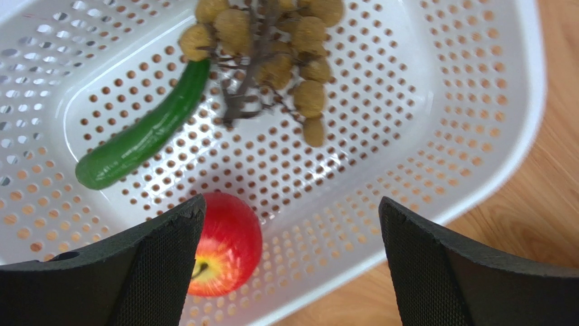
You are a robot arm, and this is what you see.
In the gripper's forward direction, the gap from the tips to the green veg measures 7 cm.
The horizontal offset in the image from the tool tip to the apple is 5 cm to the left.
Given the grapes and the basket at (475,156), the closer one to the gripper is the grapes.
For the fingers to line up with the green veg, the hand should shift 11 cm to the left.
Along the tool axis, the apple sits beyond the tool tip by 1 cm.
